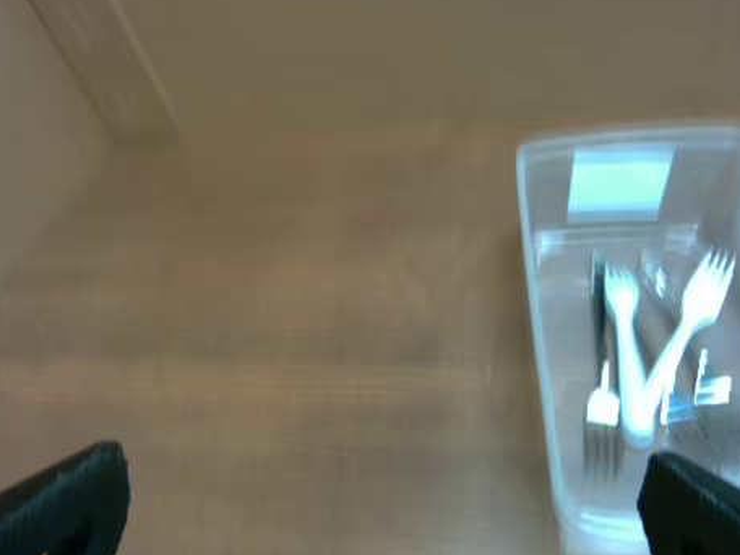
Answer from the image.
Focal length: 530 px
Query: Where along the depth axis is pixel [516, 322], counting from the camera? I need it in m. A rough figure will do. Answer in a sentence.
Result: Pixel [516, 322] lies at roughly 0.44m from the camera.
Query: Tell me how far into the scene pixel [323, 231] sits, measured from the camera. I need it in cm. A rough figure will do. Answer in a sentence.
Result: Pixel [323, 231] lies at roughly 57cm from the camera.
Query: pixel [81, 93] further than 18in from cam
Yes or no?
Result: Yes.
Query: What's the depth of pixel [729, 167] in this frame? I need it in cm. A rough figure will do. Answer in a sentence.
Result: The distance from the camera to pixel [729, 167] is 42cm.
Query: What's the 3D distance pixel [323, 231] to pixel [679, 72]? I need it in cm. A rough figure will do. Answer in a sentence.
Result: Measured point to point, pixel [323, 231] and pixel [679, 72] are 45cm apart.
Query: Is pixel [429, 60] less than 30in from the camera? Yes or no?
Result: Yes.
